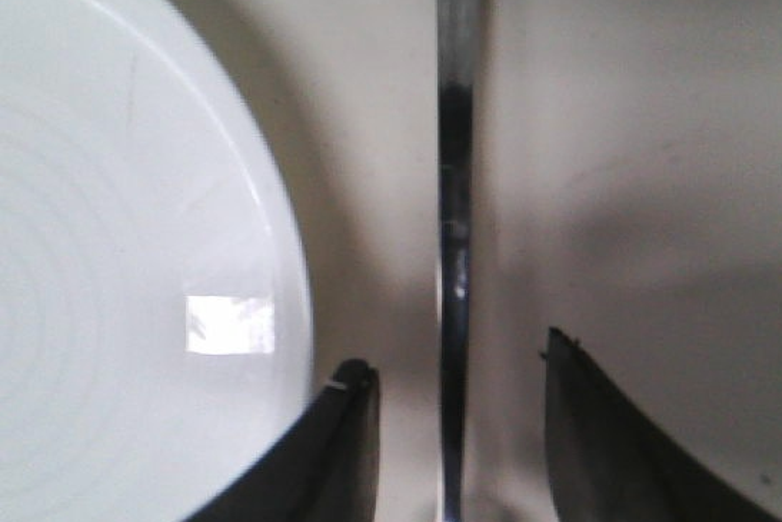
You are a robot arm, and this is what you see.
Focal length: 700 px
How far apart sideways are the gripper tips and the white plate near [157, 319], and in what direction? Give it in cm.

left: 6.5 centimeters

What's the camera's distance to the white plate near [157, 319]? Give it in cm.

14.8 centimeters

